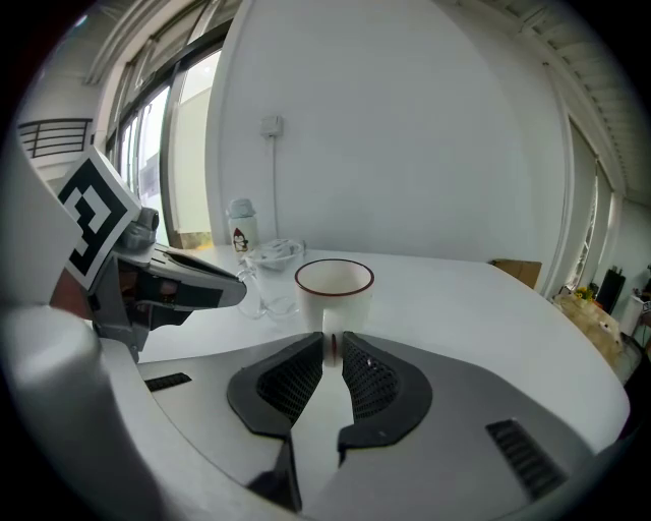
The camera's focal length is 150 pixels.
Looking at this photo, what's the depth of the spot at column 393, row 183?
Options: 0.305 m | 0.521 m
0.521 m
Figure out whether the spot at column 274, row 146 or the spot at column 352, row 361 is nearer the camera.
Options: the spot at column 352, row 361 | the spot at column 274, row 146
the spot at column 352, row 361
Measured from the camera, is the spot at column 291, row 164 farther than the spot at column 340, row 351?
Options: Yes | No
Yes
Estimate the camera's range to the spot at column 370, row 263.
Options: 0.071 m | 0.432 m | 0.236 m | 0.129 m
0.432 m
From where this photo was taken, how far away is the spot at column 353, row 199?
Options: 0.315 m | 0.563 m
0.563 m
